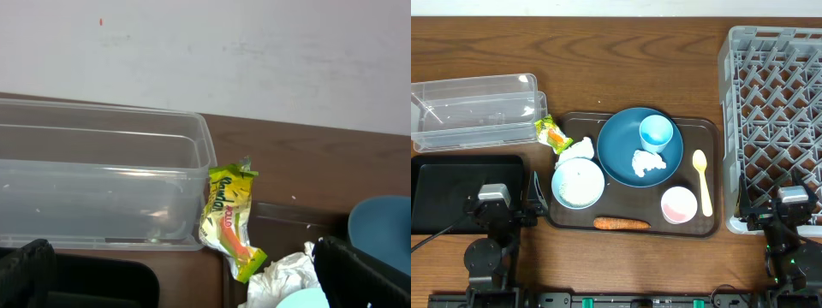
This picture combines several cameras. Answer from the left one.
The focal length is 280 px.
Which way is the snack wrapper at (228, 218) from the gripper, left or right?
right

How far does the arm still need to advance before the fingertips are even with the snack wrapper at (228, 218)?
approx. 14.1 cm

